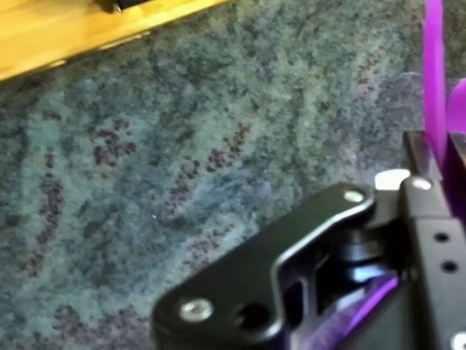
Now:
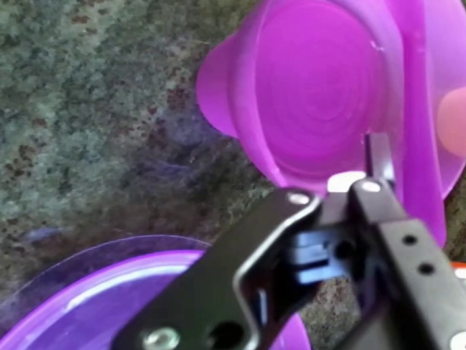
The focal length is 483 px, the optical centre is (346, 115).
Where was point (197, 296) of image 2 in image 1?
on the gripper
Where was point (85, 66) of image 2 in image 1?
[370, 116]
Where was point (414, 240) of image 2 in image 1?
on the gripper
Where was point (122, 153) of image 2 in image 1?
hidden
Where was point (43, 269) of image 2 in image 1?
hidden
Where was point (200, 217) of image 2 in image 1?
hidden
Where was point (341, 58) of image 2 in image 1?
out of view
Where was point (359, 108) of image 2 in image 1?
out of view
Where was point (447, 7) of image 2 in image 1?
out of view
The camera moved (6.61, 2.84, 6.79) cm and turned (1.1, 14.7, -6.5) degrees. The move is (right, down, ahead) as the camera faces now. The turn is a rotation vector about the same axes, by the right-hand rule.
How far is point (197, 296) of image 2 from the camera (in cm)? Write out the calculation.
In image 1: it moves with the camera, so can't triangulate
Estimated depth ≈ 8.6 cm
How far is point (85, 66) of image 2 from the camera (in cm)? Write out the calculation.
In image 1: (370, 116)
Lens distortion: small
With the camera's turn undone = (370, 116) rotated by (-1.1, -14.7, 6.5) degrees = (244, 121)
Shift in x = 244 - 85 = 159 px
Pixels from centre = 244 - 346 = -102 px
Depth = (focal length × move right - pixels from centre × move ahead) / shift = (483 × 6.61 - (-102) × 6.79) / 159 = (3192.63 - (-692.58)) / 159 = 3885.21 / 159 = 24.4 cm
